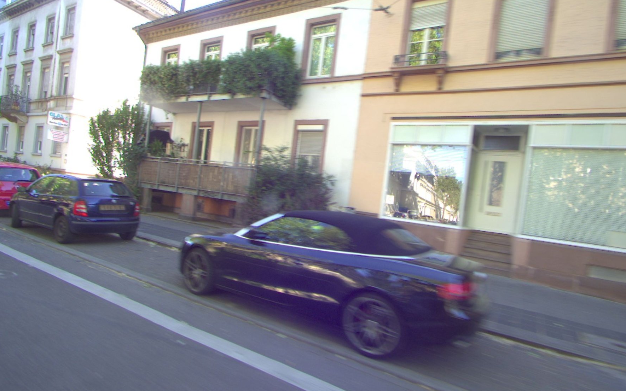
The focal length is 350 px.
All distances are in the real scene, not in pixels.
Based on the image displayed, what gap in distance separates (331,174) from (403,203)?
2415mm

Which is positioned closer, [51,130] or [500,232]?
[500,232]

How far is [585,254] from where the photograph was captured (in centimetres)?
766

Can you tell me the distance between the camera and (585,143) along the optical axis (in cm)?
793

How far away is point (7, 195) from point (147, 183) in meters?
4.46

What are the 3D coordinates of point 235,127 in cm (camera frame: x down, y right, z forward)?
(-252, -302, 1356)

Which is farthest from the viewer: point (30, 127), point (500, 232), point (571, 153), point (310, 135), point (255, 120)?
point (30, 127)

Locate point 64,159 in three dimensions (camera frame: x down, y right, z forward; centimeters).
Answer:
(-201, -1457, 2045)

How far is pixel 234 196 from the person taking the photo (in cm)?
1138

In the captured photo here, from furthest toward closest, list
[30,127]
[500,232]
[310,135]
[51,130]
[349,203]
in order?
[30,127], [51,130], [310,135], [349,203], [500,232]

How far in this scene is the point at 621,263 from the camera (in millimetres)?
7353

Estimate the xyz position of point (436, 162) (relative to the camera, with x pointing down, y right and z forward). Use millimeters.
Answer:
(-868, 3373, 9583)

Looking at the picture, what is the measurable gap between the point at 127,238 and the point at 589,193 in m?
10.8

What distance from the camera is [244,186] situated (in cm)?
1110

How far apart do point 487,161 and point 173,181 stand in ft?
34.6

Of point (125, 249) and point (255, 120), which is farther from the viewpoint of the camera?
point (255, 120)

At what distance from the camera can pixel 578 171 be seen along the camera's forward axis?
26.2ft

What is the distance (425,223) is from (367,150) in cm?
274

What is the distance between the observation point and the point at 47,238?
7.97 m

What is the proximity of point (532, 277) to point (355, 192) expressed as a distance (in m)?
5.03

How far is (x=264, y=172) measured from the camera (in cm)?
1061

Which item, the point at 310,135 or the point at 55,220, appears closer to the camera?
the point at 55,220

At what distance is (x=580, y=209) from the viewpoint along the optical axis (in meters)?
7.87
